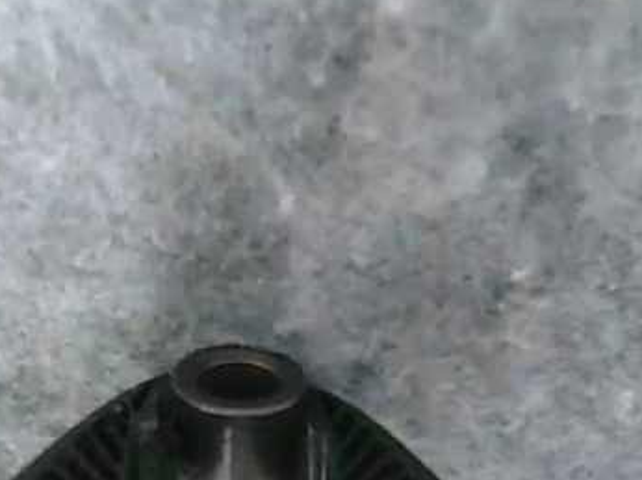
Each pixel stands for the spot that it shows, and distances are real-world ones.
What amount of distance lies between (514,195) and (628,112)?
1.7 cm

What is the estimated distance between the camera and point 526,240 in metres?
0.116

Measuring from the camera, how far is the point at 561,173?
0.368 feet

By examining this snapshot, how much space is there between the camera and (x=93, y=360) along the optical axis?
12.3 cm

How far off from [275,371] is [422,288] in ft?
0.077

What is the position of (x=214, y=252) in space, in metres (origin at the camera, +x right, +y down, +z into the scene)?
(-0.015, 0.002, 0.116)

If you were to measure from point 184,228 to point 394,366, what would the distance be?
0.037m

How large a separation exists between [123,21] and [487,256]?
57 mm

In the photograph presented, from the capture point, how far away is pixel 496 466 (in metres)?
0.130

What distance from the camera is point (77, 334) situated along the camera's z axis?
0.397 ft

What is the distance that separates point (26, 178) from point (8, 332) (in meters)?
0.024

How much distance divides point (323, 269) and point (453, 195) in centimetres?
2.0

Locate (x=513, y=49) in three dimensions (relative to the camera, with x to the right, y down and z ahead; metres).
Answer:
(0.023, -0.023, 0.106)

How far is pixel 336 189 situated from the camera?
0.370ft

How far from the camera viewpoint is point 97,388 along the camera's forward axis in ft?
0.408

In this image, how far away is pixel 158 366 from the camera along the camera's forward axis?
0.404 feet

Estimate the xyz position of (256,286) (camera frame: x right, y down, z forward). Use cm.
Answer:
(-0.9, 0.7, 11.8)

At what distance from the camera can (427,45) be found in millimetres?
106
